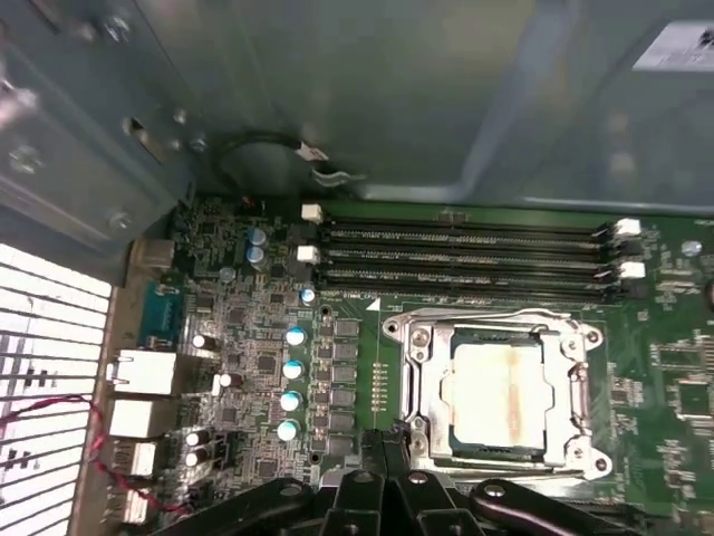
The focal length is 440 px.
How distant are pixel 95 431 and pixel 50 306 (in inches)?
2.20

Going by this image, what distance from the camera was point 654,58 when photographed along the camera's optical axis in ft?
0.403

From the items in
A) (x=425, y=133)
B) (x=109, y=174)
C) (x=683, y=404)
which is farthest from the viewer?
(x=683, y=404)

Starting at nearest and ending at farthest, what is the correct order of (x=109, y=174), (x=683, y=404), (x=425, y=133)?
(x=109, y=174), (x=425, y=133), (x=683, y=404)

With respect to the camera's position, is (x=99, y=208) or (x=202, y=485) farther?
(x=202, y=485)

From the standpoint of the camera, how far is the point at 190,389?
203 mm

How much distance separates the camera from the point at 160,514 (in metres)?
0.189

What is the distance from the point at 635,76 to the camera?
13.0 centimetres

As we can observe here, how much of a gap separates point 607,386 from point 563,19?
0.528 feet

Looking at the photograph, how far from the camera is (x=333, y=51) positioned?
0.131m

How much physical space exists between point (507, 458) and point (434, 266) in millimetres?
92

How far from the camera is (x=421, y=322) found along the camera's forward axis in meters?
0.209

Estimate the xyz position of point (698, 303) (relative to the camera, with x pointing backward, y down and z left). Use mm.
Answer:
(-211, 14, -166)

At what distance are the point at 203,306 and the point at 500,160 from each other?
15.1 cm

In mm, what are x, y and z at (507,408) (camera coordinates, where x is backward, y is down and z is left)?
(-194, 59, -67)

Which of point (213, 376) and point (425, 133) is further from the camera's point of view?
point (213, 376)

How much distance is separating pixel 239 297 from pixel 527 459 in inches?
5.92

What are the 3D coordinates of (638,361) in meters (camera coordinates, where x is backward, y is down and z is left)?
(-0.205, 0.041, -0.133)

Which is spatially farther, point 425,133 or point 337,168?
point 337,168

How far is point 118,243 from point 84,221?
0.078 ft

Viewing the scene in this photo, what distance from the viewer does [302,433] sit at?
200 millimetres

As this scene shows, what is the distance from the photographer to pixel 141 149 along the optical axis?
0.478 feet

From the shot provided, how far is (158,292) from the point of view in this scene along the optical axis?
211 millimetres
